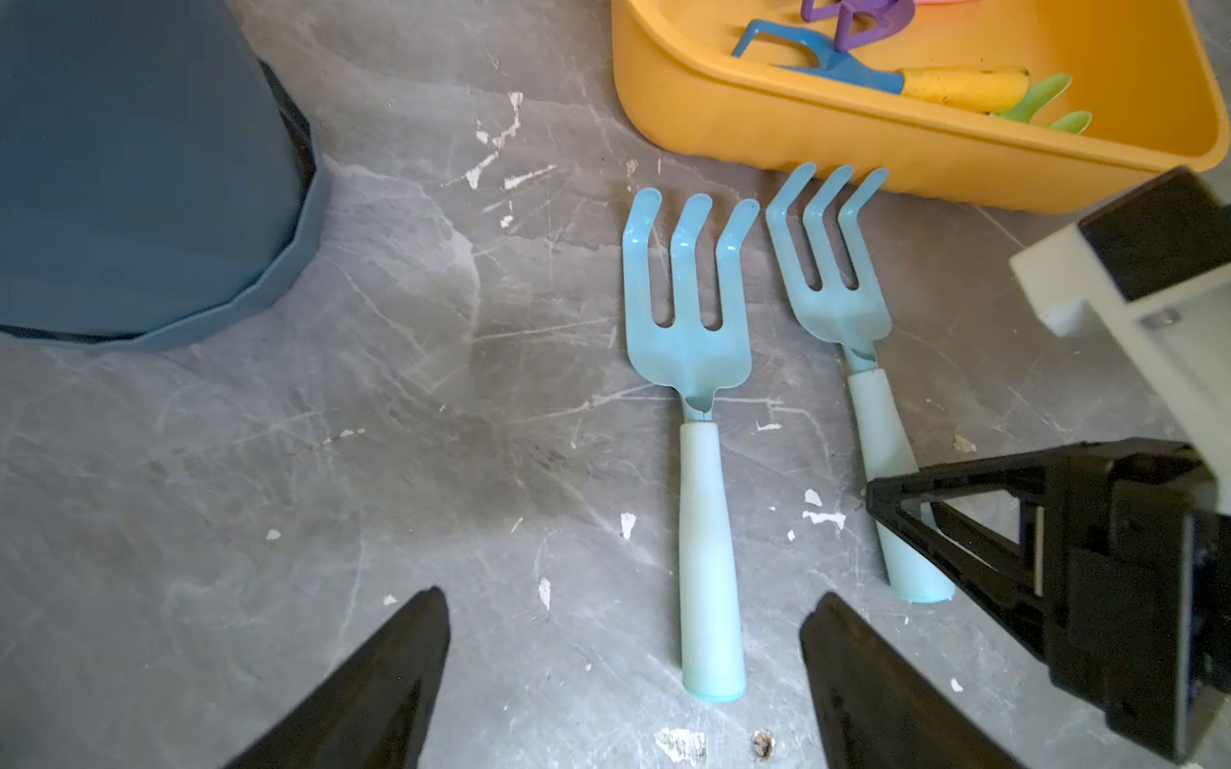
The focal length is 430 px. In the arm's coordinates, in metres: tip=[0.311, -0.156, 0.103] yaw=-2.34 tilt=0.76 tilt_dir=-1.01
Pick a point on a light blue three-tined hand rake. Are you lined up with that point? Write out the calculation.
Light blue three-tined hand rake: pixel (694, 359)
Where the gripper would land, going straight down: (571, 558)
Gap right in the picture ≈ 0.057 m
Gap up in the picture ≈ 0.084 m
Picture right, in the arm's axes = (cos(yaw), sin(yaw)) = (cos(-2.34), sin(-2.34)) = (-0.696, -0.718)
Picture up, in the arm's axes = (-sin(yaw), cos(yaw)) = (0.718, -0.696)
Move = gap right × picture right + gap up × picture up = 0.057 × (-0.696, -0.718) + 0.084 × (0.718, -0.696) = (0.021, -0.099) m
Goal = tip + move = (0.311, -0.156) + (0.021, -0.099) = (0.332, -0.255) m
Distance to move = √(0.021² + (-0.099)²) = 0.101 m
Lined up (within 0.02 m)? 0.101 ≥ 0.02, so no
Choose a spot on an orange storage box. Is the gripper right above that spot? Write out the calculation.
Orange storage box: pixel (711, 105)
Where the gripper would land, going straight down: (571, 558)
Gap right in the picture ≈ 0.052 m
Gap up in the picture ≈ 0.180 m
Picture right, in the arm's axes = (cos(yaw), sin(yaw)) = (cos(-2.34), sin(-2.34)) = (-0.696, -0.718)
Picture up, in the arm's axes = (-sin(yaw), cos(yaw)) = (0.718, -0.696)
Move = gap right × picture right + gap up × picture up = 0.052 × (-0.696, -0.718) + 0.180 × (0.718, -0.696) = (0.093, -0.163) m
Goal = tip + move = (0.311, -0.156) + (0.093, -0.163) = (0.404, -0.319) m
Distance to move = √(0.093² + (-0.163)²) = 0.188 m
Lined up (within 0.02 m)? 0.188 ≥ 0.02, so no
